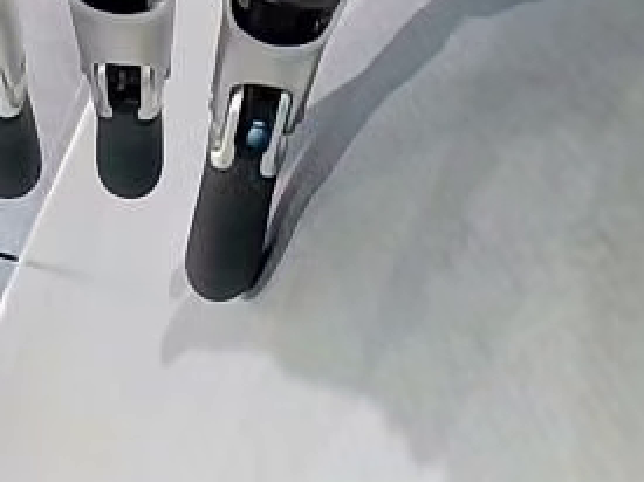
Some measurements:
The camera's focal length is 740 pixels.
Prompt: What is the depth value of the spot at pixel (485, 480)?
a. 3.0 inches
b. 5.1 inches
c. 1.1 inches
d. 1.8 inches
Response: a

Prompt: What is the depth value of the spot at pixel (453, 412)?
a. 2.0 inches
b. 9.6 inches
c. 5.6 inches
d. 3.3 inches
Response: d

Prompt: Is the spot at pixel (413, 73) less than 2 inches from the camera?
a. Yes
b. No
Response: b

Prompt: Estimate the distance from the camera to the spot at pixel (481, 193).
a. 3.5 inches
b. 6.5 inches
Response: a

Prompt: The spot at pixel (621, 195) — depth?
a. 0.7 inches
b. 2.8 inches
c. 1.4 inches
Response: b

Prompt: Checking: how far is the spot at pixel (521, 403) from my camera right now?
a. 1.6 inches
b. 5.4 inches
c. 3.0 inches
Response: c

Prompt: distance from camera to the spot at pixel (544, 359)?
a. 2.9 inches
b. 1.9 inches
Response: a

